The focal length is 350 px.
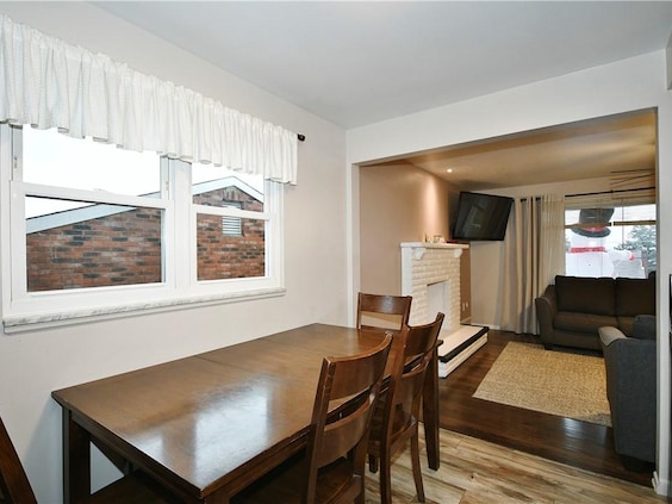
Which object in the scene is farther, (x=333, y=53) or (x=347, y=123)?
(x=347, y=123)

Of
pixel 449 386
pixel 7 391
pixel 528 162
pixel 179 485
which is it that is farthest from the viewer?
pixel 528 162

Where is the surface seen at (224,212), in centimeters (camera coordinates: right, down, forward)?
(-71, -25, 220)

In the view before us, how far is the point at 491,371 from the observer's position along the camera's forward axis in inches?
151

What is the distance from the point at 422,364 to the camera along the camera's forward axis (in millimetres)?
1655

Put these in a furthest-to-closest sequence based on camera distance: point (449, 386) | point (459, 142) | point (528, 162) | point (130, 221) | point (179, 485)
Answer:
point (528, 162), point (449, 386), point (459, 142), point (130, 221), point (179, 485)

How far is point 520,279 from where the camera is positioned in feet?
18.6

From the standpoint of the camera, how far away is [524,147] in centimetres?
373

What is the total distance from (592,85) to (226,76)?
224 centimetres

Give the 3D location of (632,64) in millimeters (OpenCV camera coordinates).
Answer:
(1702, -1075, 1995)

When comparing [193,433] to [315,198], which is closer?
[193,433]

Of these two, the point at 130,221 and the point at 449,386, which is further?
the point at 449,386

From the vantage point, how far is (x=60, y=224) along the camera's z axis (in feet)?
5.07

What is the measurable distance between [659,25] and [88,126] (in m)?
2.74

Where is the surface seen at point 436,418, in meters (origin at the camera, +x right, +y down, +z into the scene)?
(0.61, 1.02, 2.12)

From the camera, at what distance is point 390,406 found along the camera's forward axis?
1.49m

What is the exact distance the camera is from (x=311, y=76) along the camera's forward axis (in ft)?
7.30

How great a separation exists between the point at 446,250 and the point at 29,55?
4.43 metres

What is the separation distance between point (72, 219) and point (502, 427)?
303 centimetres

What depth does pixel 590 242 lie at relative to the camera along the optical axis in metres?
5.30

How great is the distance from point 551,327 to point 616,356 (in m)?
2.74

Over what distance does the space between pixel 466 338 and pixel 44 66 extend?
4.54 metres

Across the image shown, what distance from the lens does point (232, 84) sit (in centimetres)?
220
